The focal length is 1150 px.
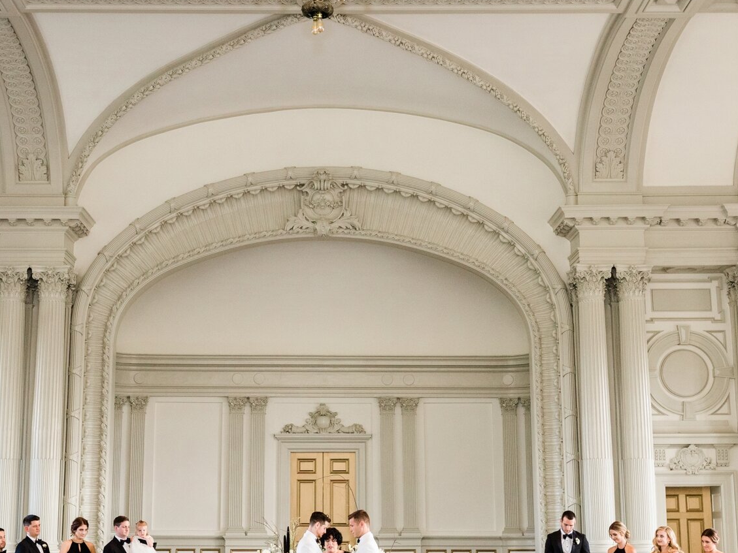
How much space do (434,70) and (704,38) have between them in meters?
3.41

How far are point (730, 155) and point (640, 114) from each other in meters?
1.63

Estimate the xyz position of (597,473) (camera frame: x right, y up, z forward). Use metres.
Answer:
(2.96, -2.57, 15.03)

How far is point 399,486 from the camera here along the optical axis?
18.1 m

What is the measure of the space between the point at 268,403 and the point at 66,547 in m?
6.43

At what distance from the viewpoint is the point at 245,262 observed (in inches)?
737

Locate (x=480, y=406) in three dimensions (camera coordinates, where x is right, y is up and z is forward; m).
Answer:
(1.77, -2.08, 18.46)

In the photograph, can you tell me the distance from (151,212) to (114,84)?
2.54 m

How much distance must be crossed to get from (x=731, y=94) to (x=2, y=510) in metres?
10.8

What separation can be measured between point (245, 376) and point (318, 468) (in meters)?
1.86

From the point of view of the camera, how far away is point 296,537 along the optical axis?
17.8 metres

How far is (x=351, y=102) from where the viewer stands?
1686 cm

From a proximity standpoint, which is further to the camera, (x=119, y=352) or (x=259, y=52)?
(x=119, y=352)

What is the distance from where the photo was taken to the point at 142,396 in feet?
59.2

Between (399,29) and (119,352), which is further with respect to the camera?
(119,352)

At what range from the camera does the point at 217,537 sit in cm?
1765

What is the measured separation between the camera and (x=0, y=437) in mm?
14671

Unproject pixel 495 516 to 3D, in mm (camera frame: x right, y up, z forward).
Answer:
(1972, -3758, 18057)

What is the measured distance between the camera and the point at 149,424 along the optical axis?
59.2ft

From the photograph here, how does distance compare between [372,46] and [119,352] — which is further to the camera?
[119,352]

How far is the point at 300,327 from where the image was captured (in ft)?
61.2
